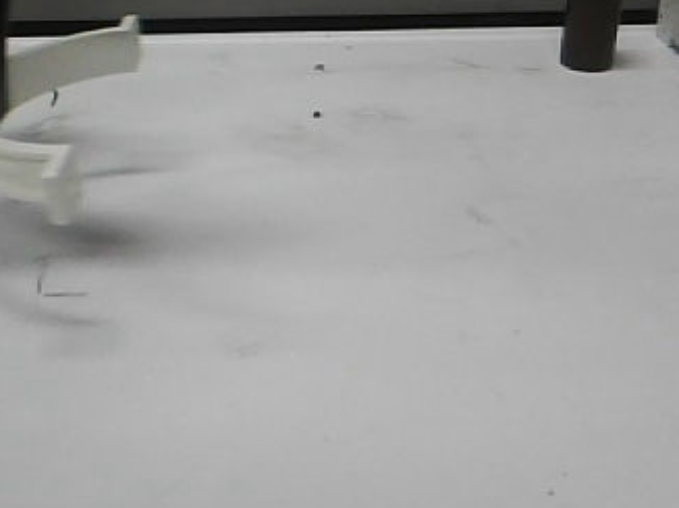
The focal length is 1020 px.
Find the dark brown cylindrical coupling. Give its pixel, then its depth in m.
(592, 23), 0.577 m
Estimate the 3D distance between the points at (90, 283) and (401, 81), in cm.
24.8
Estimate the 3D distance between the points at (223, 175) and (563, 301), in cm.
17.1
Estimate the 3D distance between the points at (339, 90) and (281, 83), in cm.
3.6
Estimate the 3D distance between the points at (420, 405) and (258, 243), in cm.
11.5
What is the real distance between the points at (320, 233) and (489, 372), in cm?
10.7
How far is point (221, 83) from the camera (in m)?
0.593
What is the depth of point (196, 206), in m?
0.465
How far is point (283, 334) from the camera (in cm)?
37.8
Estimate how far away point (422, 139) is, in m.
0.518
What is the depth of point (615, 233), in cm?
43.9
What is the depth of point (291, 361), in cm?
36.4
